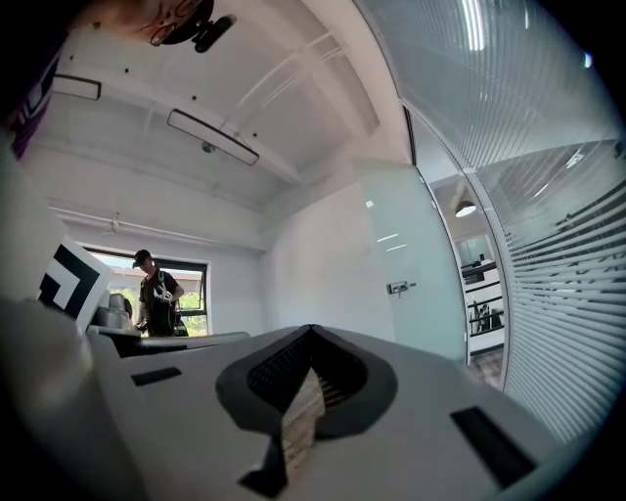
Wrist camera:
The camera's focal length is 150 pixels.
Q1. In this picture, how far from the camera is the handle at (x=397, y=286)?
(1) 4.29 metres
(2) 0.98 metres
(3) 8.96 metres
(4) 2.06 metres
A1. (2)

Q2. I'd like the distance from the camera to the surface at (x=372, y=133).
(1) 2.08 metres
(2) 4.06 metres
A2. (1)

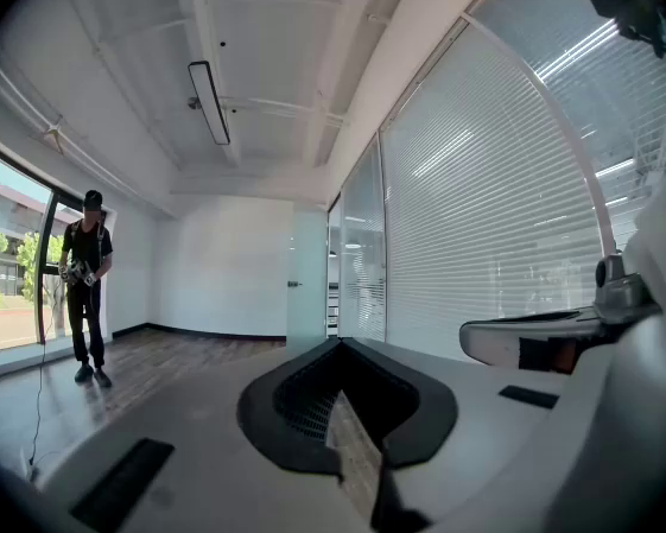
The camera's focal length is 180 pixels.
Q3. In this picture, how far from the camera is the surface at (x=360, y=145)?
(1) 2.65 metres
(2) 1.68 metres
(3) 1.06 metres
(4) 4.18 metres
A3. (2)

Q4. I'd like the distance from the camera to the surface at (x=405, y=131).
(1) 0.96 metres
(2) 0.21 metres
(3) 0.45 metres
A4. (1)

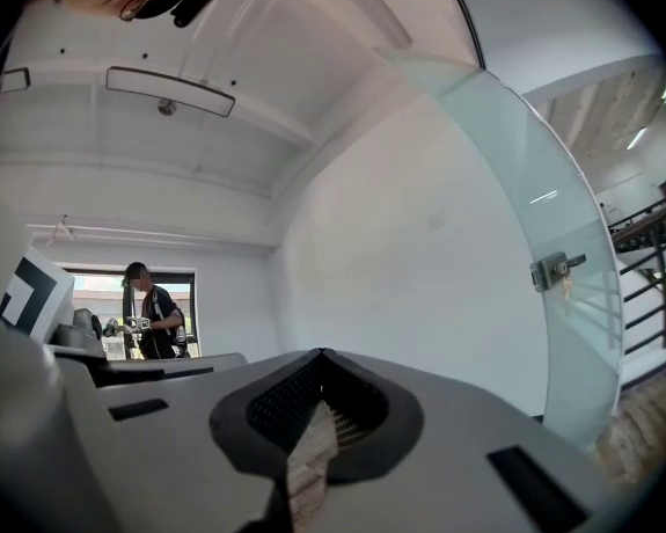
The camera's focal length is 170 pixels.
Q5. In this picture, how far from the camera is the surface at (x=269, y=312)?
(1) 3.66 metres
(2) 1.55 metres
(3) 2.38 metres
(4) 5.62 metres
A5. (3)

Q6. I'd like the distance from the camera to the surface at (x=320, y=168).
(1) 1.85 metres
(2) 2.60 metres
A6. (1)

